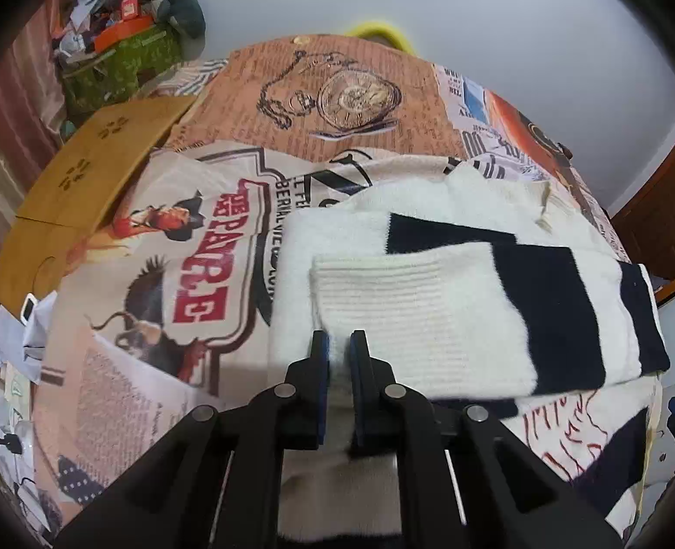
How much extra depth does the surface at <485, 80> have over the surface at <306, 299>? Round it.
30 in
Distance between the surface at <320, 146> and the surface at <485, 80> please
Round it.
49 in
Depth to the surface at <189, 394>, please. Round it.
5 in
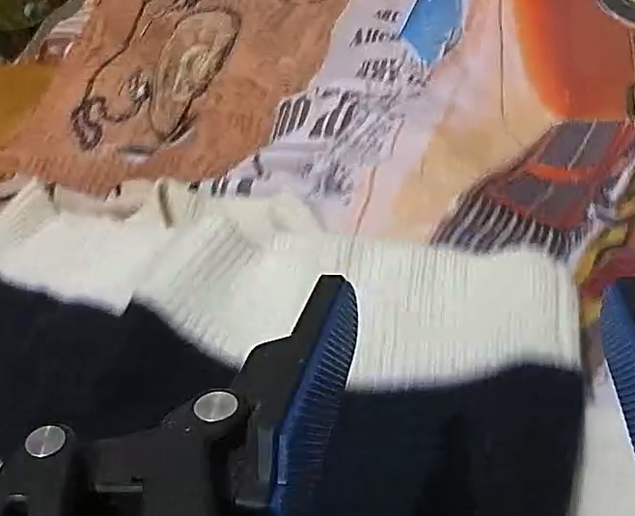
How much extra depth does the surface at <16, 13> have over the surface at <236, 13>? Round it.
37 in
Distance between the surface at <160, 145> and the surface at <419, 366> please
Round it.
16 in
Depth to the surface at <346, 88>, please. Round it.
16 in
